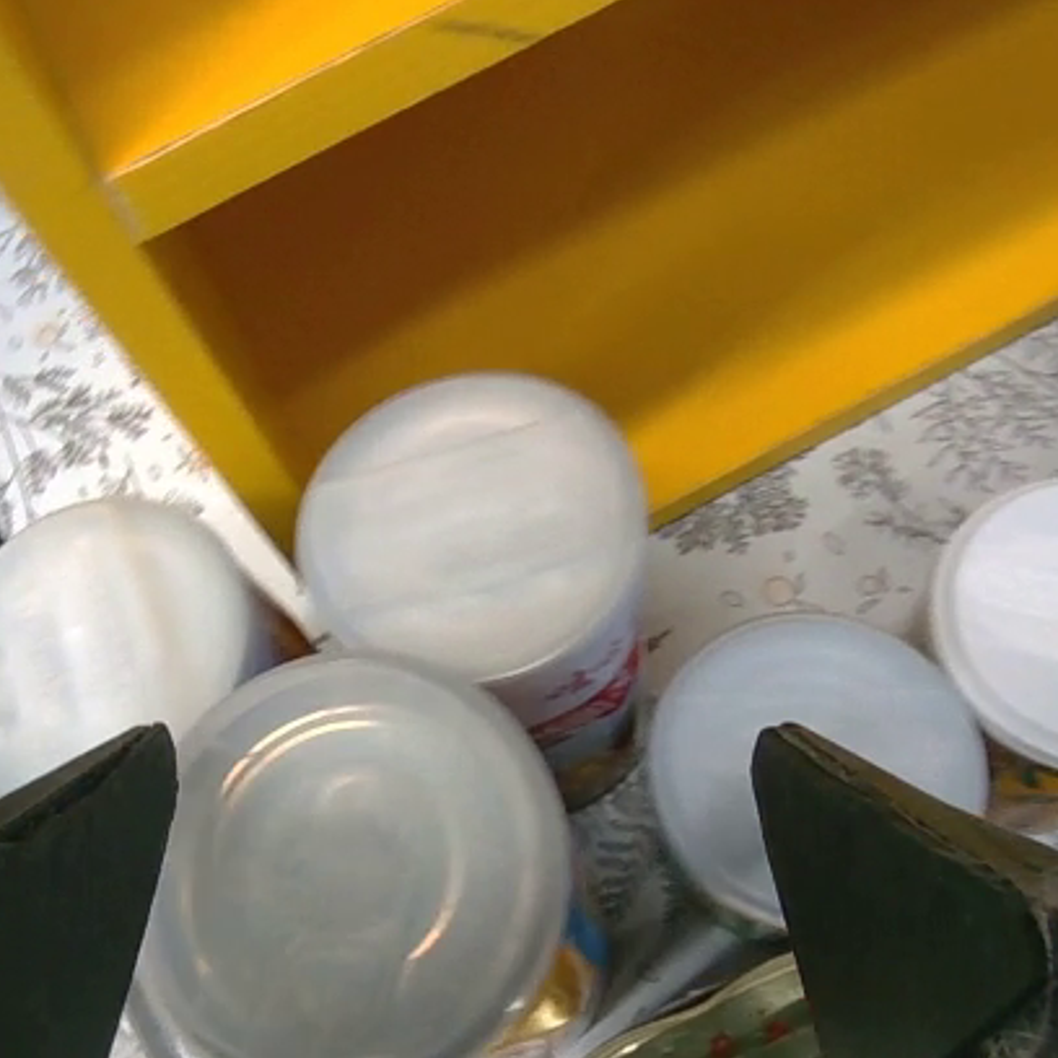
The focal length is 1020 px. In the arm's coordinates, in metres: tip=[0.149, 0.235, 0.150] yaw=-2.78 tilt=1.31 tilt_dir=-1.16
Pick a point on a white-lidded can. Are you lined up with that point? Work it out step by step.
White-lidded can: at (470, 543)
Going straight down, the gripper lands at: (466, 745)
Offset right in the image: about -0.004 m
Offset up in the image: about 0.045 m
Image right, in the arm's axes = (cos(yaw), sin(yaw)) = (cos(-2.78), sin(-2.78)) = (-0.935, -0.354)
Image up, in the arm's axes = (-sin(yaw), cos(yaw)) = (0.354, -0.935)
Move = offset right * image right + offset up * image up = -0.004 * (-0.935, -0.354) + 0.045 * (0.354, -0.935) = (0.020, -0.041) m
New position = tip + move = (0.149, 0.235) + (0.020, -0.041) = (0.169, 0.194) m
Distance to move = sqrt(0.020^2 + (-0.041)^2) = 0.046 m
Lined up (within 0.02 m)? 0.046 >= 0.02, so no
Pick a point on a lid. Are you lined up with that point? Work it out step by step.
Lid: at (366, 890)
Going straight down, the gripper lands at: (466, 745)
Offset right in the image: about -0.014 m
Offset up in the image: about -0.020 m
Image right, in the arm's axes = (cos(yaw), sin(yaw)) = (cos(-2.78), sin(-2.78)) = (-0.935, -0.354)
Image up, in the arm's axes = (-sin(yaw), cos(yaw)) = (0.354, -0.935)
Move = offset right * image right + offset up * image up = -0.014 * (-0.935, -0.354) + (-0.020) * (0.354, -0.935) = (0.006, 0.024) m
New position = tip + move = (0.149, 0.235) + (0.006, 0.024) = (0.155, 0.259) m
Distance to move = sqrt(0.006^2 + 0.024^2) = 0.025 m
Lined up (within 0.02 m)? 0.025 >= 0.02, so no
